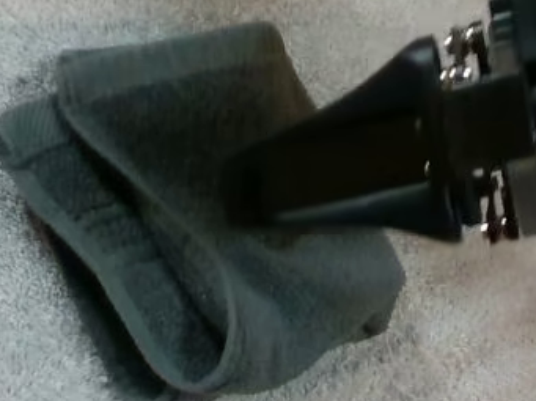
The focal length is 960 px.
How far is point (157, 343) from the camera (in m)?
0.35
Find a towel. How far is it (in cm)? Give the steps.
Position in the image: (157, 216)
Edges: (113, 48), (289, 380)
Size in pixels = √((289 − 113)² + (380 − 48)²) = 376 px
Real size ≈ 14.0 cm
Distance = focal length × real size / size in pixels = 960 × 14.0 / 376 = 35.7 cm
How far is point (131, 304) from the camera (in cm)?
35.0
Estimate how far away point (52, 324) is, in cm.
35.6
